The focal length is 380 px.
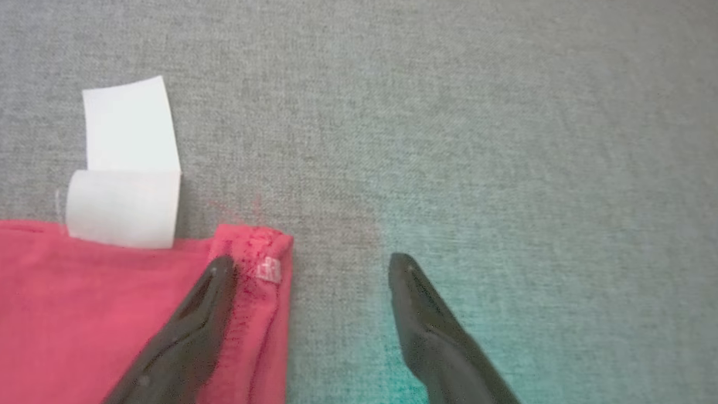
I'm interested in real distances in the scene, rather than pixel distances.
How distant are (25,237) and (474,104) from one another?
0.487ft

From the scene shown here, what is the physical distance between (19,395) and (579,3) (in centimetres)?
25.6

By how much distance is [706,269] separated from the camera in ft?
0.481

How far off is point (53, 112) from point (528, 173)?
0.156 metres

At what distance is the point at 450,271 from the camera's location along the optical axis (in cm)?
11.9

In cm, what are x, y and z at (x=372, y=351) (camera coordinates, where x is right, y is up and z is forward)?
(0.4, -4.1, 10.4)

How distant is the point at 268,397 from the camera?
89 mm

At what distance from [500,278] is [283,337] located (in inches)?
2.73

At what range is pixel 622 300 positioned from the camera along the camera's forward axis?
131 millimetres

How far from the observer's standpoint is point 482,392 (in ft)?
0.222

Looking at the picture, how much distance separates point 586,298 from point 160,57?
159mm

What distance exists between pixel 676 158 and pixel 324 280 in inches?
5.93

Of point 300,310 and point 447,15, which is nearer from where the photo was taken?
point 300,310

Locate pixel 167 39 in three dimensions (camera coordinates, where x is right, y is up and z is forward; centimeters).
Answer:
(-6.6, 5.6, 12.8)

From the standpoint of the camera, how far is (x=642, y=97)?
175 mm

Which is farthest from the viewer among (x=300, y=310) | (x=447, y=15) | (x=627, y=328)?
(x=447, y=15)

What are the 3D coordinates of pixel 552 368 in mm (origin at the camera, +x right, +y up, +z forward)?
(57, -49, 116)

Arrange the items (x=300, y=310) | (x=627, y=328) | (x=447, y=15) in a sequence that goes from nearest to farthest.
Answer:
(x=300, y=310)
(x=627, y=328)
(x=447, y=15)

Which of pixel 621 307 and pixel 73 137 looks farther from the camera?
pixel 621 307

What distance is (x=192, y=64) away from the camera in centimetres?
12.5

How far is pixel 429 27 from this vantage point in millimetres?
161

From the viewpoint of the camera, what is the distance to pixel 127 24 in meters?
0.127

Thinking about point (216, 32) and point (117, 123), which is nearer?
point (117, 123)
